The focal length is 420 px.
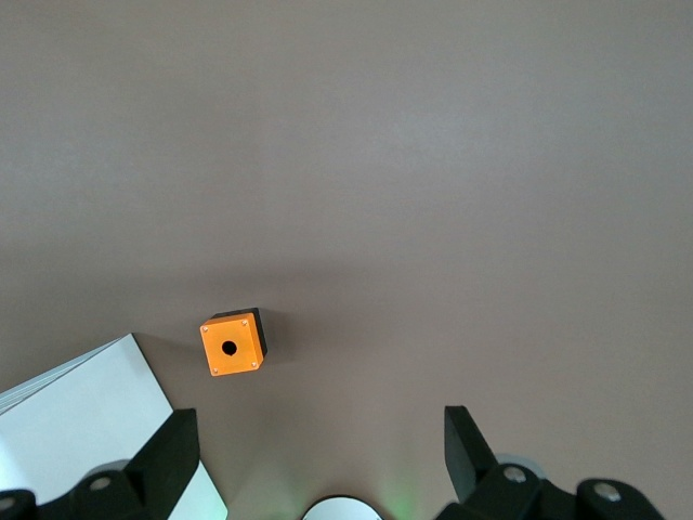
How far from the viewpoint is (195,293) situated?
65.6 cm

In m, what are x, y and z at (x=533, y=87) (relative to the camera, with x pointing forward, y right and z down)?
(0.585, 0.259, -0.245)

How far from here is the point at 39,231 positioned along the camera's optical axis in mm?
649

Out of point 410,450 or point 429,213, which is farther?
point 410,450

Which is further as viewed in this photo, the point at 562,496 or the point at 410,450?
the point at 410,450

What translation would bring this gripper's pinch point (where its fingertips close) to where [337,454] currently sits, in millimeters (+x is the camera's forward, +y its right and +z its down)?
(533, -9, 262)

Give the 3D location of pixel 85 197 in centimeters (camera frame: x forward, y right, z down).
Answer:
(63.7, -40.5, -9.8)

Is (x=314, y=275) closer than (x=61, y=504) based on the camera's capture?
No

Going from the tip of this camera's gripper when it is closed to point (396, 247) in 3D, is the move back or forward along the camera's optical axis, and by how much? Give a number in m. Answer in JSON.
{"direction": "forward", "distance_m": 0.468}

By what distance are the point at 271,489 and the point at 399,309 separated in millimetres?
386

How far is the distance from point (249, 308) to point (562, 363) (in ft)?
1.64

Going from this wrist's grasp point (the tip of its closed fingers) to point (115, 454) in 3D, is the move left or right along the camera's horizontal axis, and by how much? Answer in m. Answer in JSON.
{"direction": "left", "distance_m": 0.284}

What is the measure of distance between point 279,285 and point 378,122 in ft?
0.93

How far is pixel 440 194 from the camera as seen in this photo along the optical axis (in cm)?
61.6

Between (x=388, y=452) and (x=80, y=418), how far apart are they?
451 mm

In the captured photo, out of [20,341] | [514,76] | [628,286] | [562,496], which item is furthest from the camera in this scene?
[20,341]

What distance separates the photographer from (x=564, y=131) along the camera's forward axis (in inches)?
23.36

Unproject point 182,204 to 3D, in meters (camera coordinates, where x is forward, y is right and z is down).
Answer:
(0.633, -0.253, -0.087)

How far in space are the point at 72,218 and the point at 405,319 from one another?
21.26 inches

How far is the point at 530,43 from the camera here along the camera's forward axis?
0.57 meters

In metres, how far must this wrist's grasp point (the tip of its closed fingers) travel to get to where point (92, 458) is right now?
0.46

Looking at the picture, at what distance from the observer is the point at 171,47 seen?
0.59 metres

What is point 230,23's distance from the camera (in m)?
0.59

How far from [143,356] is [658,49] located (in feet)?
2.90

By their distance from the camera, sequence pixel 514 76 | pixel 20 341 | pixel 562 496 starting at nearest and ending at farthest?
pixel 562 496 < pixel 514 76 < pixel 20 341

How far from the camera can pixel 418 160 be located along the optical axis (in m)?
0.61

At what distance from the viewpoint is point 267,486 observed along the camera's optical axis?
71.3cm
